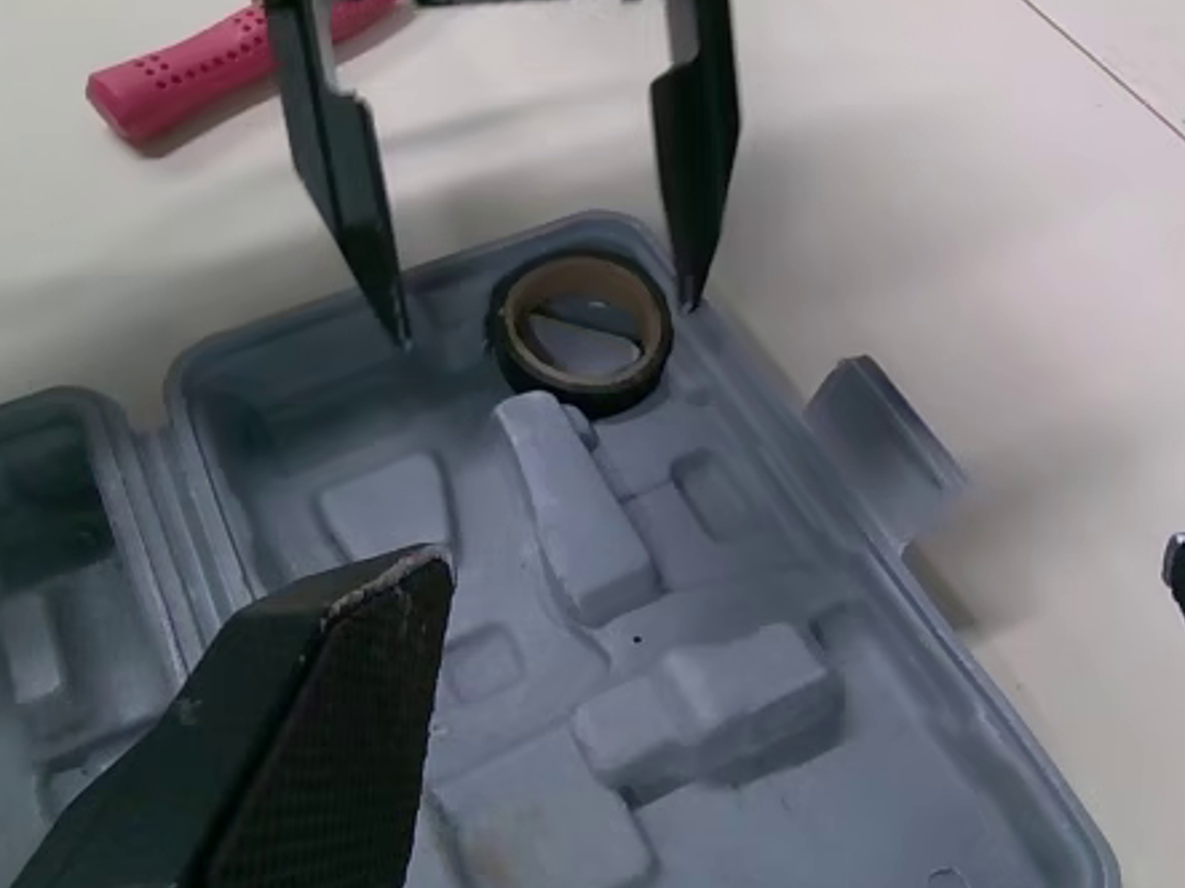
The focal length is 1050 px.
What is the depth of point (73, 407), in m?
0.222
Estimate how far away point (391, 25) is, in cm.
33.6
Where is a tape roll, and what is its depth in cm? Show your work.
Position in the image: (600, 282)
Edges: (494, 299), (666, 358)
Size in the image = √((666 - 494)² + (358 - 299)²) = 182 px
Real size ≈ 4.4 cm
Depth = focal length · real size / size in the image = 1050 · 4.4 / 182 = 25.4 cm
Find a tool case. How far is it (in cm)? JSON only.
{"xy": [750, 851], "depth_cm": 19.0}
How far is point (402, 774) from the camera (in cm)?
8.7
